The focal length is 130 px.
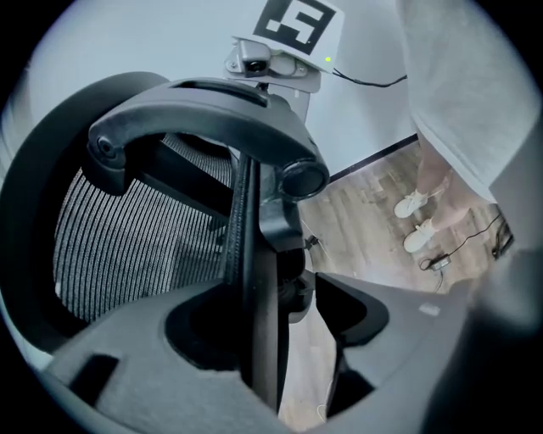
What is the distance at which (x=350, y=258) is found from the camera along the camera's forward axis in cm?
82.0

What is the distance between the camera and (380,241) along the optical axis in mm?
723

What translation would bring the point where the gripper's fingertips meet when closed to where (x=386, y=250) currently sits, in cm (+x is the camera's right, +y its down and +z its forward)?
(75.0, 17.6, 56.6)

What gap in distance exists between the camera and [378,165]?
34.08 inches

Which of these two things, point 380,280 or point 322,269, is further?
point 322,269

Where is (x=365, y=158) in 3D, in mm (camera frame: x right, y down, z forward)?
(774, -483, 886)

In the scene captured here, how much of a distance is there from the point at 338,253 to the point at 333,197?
0.480 meters

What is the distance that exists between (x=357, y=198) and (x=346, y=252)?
0.438 m

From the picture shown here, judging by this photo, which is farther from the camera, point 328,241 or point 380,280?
point 328,241

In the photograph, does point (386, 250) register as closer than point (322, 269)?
Yes

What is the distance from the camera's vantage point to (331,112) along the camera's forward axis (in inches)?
25.45

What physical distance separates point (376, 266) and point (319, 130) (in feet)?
3.278

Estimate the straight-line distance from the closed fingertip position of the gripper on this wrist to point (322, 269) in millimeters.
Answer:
973

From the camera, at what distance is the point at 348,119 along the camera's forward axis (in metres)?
0.667

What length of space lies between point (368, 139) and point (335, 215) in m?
0.671

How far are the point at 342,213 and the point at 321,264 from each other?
452mm

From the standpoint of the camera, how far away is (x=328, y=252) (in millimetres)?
946

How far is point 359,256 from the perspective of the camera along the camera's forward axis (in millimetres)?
787

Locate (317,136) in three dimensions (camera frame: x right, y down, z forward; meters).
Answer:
(0.314, -0.565, 0.786)

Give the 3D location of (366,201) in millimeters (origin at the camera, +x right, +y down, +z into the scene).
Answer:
(735, -118, 869)

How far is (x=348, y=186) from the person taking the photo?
100.8cm

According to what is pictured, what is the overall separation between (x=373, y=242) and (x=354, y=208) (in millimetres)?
297

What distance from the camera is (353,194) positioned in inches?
37.67
